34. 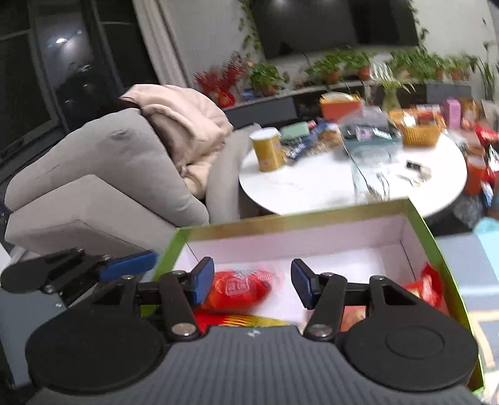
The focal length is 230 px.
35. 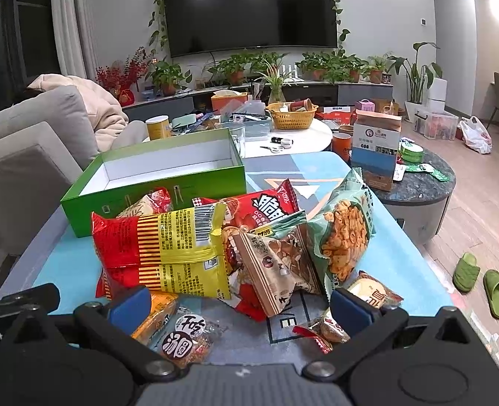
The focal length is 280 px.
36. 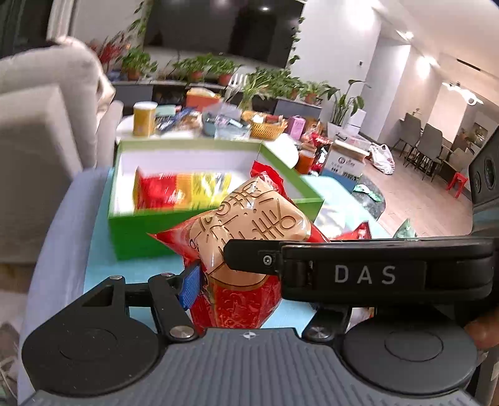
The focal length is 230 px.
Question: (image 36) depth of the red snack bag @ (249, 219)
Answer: It's roughly 6in from the lens.

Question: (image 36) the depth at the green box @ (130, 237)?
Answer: 9in.

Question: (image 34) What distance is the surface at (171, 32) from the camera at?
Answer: About 63in.

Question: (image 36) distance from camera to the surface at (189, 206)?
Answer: The surface at (189, 206) sits about 11in away.

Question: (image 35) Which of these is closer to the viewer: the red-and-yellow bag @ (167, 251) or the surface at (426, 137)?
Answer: That's the red-and-yellow bag @ (167, 251).

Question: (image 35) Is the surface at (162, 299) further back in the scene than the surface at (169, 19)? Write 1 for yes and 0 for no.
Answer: 0

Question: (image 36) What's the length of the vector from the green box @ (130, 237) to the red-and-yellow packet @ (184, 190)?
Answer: I'd say 4in.

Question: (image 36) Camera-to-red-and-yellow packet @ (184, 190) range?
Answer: About 11in from the camera.

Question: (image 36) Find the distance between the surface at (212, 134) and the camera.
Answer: Estimated at 34in.

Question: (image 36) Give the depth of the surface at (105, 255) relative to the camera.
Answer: Looks like 9in.

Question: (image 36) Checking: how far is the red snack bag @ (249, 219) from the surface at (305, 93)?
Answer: It's about 110in.

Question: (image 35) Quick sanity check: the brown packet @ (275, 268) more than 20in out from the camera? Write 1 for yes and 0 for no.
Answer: 0

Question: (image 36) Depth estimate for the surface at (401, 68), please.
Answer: 114in or so.

